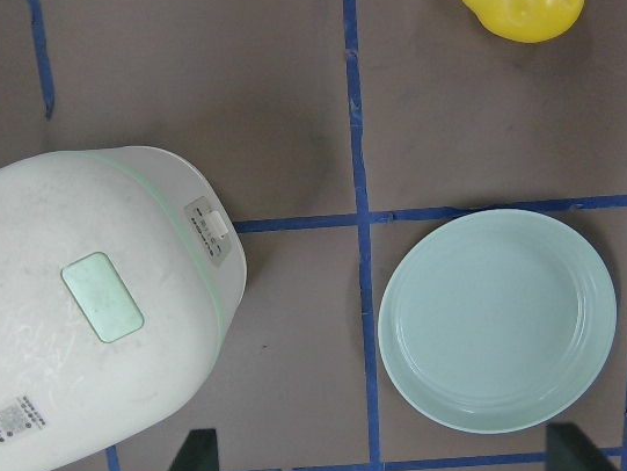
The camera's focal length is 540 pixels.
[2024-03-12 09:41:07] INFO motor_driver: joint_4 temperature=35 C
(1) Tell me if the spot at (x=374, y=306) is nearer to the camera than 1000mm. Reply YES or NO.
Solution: YES
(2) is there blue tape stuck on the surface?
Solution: yes, strips of blue tape run across it.
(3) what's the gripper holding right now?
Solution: it isn't holding anything.
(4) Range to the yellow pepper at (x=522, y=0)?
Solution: I'd say 371mm.
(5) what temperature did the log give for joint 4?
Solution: 35 c
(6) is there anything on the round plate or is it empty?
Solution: the plate is empty.
